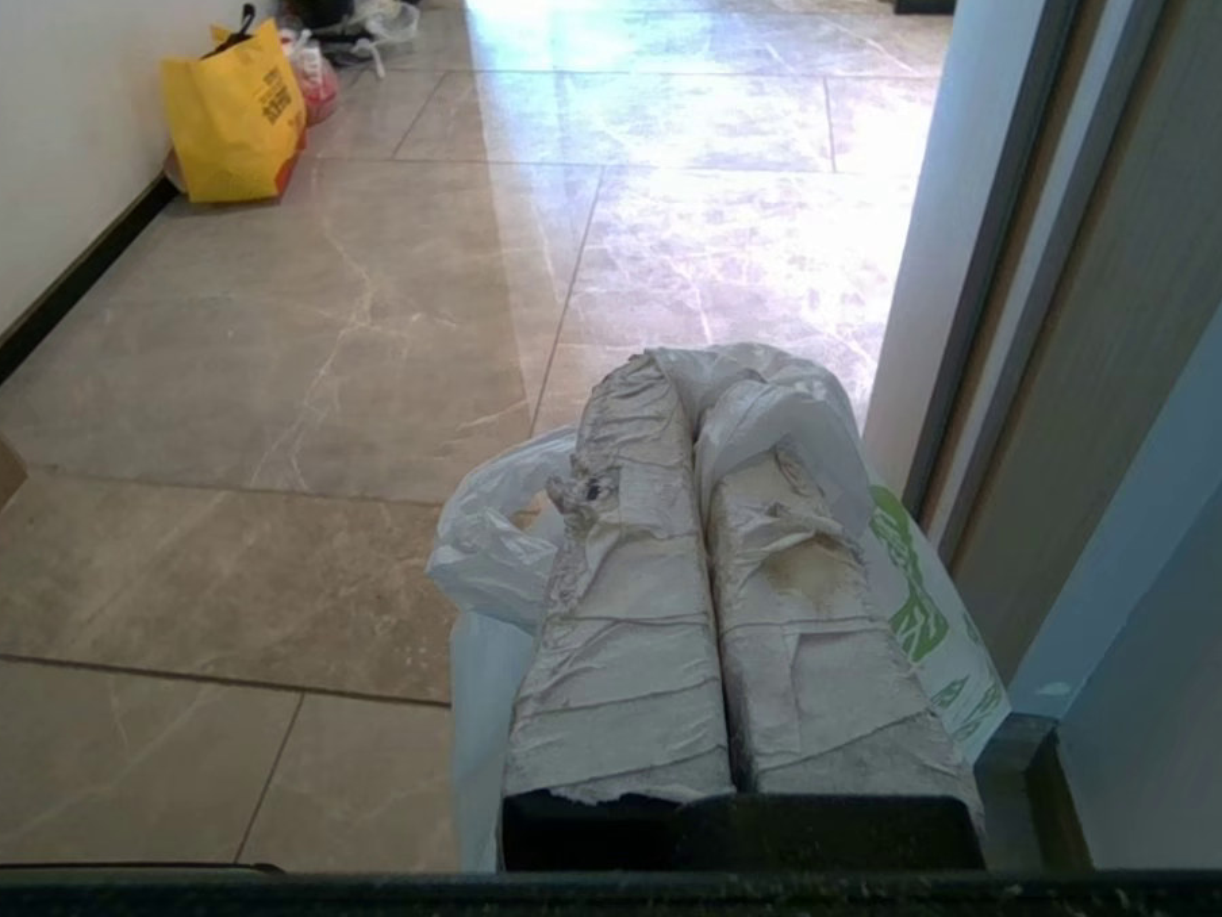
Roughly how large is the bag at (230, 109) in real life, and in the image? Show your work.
Real span ≈ 24.3 cm
Edge pixels: (169, 129), (298, 89)
Span in the image = √((298 − 169)² + (129 − 89)²) = 135 px
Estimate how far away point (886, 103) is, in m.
1.762
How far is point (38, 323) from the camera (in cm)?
129.1
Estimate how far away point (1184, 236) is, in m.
0.433
